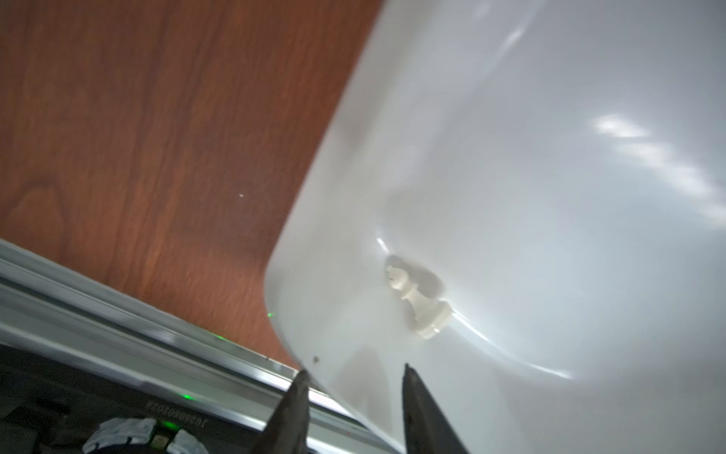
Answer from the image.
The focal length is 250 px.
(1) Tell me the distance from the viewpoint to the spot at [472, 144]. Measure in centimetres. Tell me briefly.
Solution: The distance from the camera to the spot at [472, 144] is 11.4 centimetres.
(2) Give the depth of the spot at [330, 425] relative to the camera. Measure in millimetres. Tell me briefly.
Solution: In this image, the depth of the spot at [330, 425] is roughly 176 millimetres.
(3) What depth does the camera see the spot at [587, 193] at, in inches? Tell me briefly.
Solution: The camera sees the spot at [587, 193] at a depth of 4.6 inches.
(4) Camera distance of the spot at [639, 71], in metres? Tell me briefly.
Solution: The spot at [639, 71] sits 0.103 metres from the camera.
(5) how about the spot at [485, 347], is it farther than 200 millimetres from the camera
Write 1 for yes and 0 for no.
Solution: 0
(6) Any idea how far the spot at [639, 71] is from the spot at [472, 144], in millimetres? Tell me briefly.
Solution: The distance from the spot at [639, 71] to the spot at [472, 144] is 68 millimetres.
